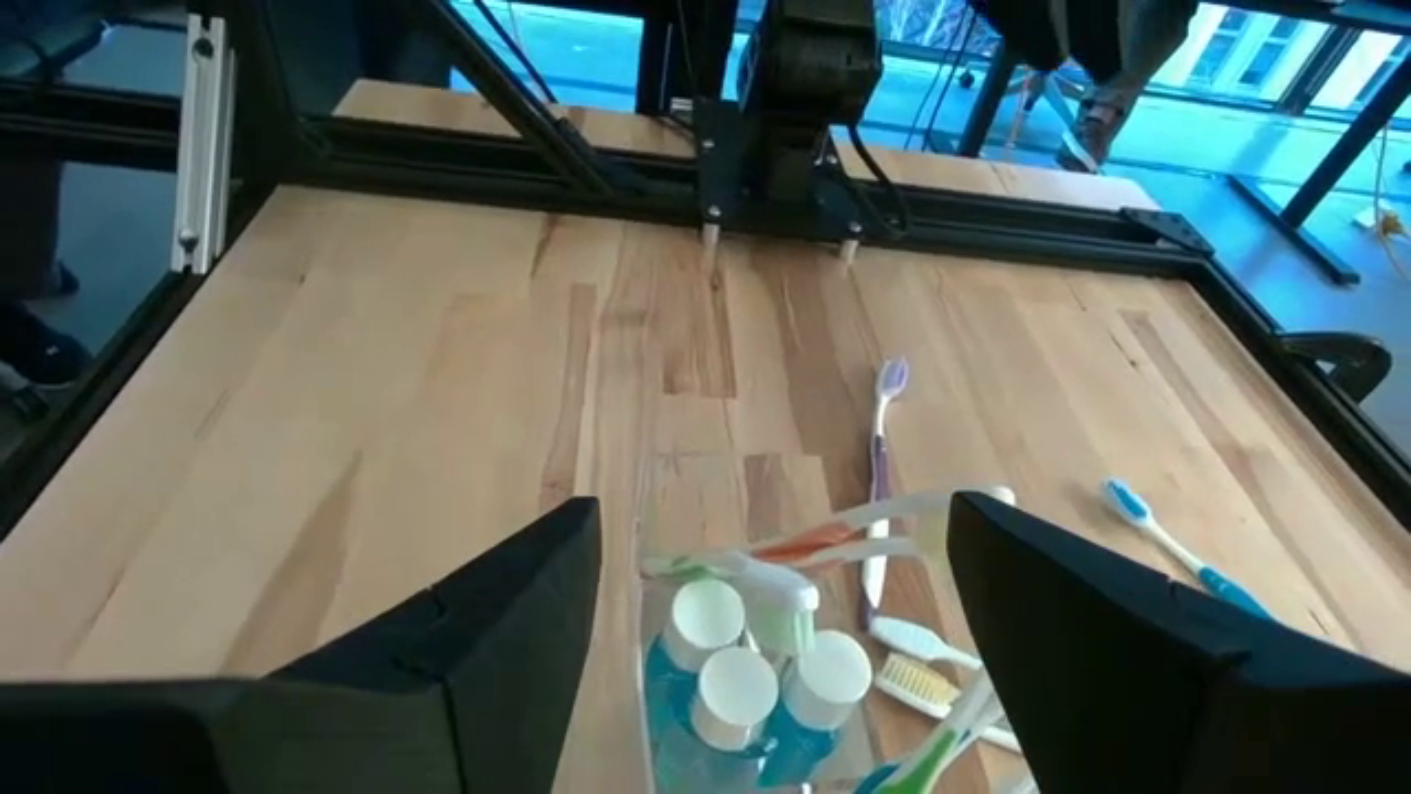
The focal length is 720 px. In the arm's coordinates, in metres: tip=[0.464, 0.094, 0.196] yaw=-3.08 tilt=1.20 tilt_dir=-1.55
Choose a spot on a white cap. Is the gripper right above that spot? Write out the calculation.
White cap: pixel (737, 691)
Where the gripper would land: below the picture
Gap right in the picture ≈ 0.005 m
Gap up in the picture ≈ 0.024 m
Picture right, in the arm's axes = (cos(yaw), sin(yaw)) = (cos(-3.08), sin(-3.08)) = (-0.998, -0.062)
Picture up, in the arm's axes = (-sin(yaw), cos(yaw)) = (0.062, -0.998)
Move = gap right · picture right + gap up · picture up = 0.005 · (-0.998, -0.062) + 0.024 · (0.062, -0.998) = (-0.004, -0.024) m
New position = tip + move = (0.464, 0.094) + (-0.004, -0.024) = (0.460, 0.070) m
Length of the move = √((-0.004)² + (-0.024)²) = 0.024 m
Lined up (within 0.02 m)? 0.024 ≥ 0.02, so no
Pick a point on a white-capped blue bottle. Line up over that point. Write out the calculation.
White-capped blue bottle: pixel (830, 673)
Where the gripper would land: below the picture
Gap right in the picture ≈ 0.032 m
Gap up in the picture ≈ 0.031 m
Picture right, in the arm's axes = (cos(yaw), sin(yaw)) = (cos(-3.08), sin(-3.08)) = (-0.998, -0.062)
Picture up, in the arm's axes = (-sin(yaw), cos(yaw)) = (0.062, -0.998)
Move = gap right · picture right + gap up · picture up = 0.032 · (-0.998, -0.062) + 0.031 · (0.062, -0.998) = (-0.030, -0.033) m
New position = tip + move = (0.464, 0.094) + (-0.030, -0.033) = (0.434, 0.061) m
Length of the move = √((-0.030)² + (-0.033)²) = 0.045 m
Lined up before moving (within 0.02 m)? 0.045 ≥ 0.02, so no
